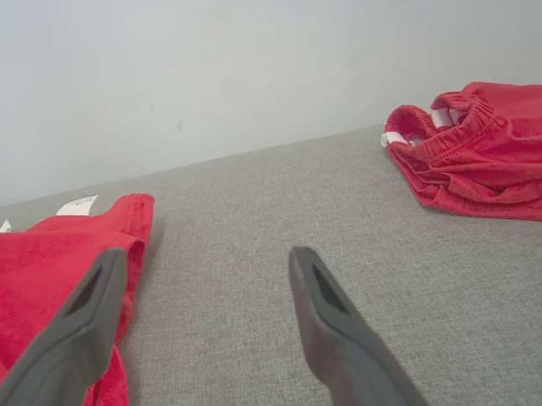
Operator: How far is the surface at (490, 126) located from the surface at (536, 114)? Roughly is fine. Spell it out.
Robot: eight centimetres
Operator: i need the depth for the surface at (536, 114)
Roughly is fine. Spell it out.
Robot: thirty-two centimetres
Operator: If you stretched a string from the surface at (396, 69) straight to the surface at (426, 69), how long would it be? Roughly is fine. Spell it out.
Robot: four centimetres
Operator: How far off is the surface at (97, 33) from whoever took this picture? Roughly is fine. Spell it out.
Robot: fifty-one centimetres
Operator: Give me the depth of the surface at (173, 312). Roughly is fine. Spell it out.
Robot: twenty-three centimetres
